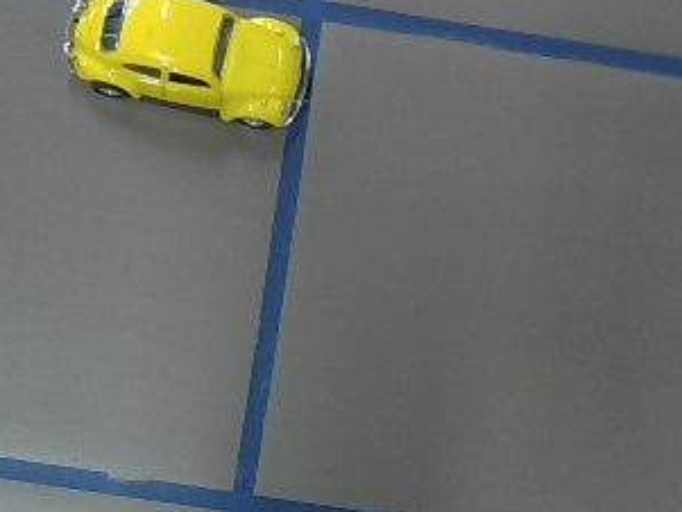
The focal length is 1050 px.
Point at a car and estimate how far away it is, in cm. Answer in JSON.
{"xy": [143, 46], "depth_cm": 46.2}
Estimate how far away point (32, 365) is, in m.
0.50
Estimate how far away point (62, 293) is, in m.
0.50
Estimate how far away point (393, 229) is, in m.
0.50
